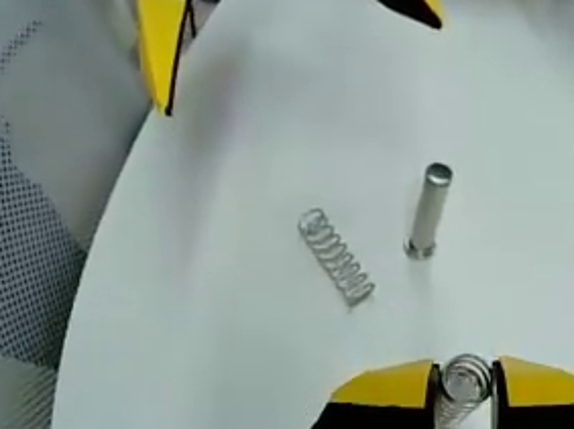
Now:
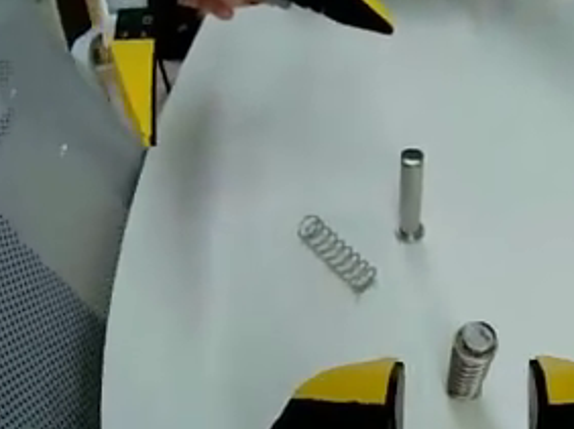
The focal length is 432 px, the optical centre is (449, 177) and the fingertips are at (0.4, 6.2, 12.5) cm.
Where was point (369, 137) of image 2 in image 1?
[394, 131]
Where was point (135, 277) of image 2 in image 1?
[123, 228]
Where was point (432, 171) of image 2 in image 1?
[455, 191]
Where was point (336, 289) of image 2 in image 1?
[329, 296]
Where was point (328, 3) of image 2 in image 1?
out of view
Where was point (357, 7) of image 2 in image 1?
out of view
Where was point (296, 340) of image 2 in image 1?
[280, 341]
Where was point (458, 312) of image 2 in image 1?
[457, 341]
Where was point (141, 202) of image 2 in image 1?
[142, 152]
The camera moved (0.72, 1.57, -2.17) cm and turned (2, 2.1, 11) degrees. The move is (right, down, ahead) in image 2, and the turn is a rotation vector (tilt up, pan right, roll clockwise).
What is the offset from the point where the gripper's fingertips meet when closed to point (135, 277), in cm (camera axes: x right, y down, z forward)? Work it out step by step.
In image 1: (123, 228)
Lens distortion: too large to triangulate
Depth by eye ≈ 19.9 cm
Right of the camera ≈ -18.4 cm
Down from the camera ≈ 5.9 cm
From the fingertips = (right, down, depth) - fingertips = (-18.4, 5.9, 19.9) - (0.4, 6.2, 12.5) = (-18.8, -0.3, 7.4) cm
Between the fingers? no
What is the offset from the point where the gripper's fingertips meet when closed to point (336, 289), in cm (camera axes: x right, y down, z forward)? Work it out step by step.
In image 1: (329, 296)
Lens distortion: small
Without the rotation = (329, 296) rotated by (-2, -2.1, -11) degrees = (337, 336)
Disparity in y = 336 - 289 = 47 px
Pixels from centre = 336 - 177 = 159 px
Depth = (focal length · move down - pixels from centre · move ahead) / disparity = (432 · 1.57 - 159 · (-2.17)) / 47 = (678.24 - (-345.03)) / 47 = 1023.27 / 47 = 21.8 cm
Right of the camera ≈ -6.0 cm
Down from the camera ≈ 5.9 cm
From the fingertips = (right, down, depth) - fingertips = (-6.0, 5.9, 21.8) - (0.4, 6.2, 12.5) = (-6.4, -0.3, 9.3) cm
Between the fingers? no
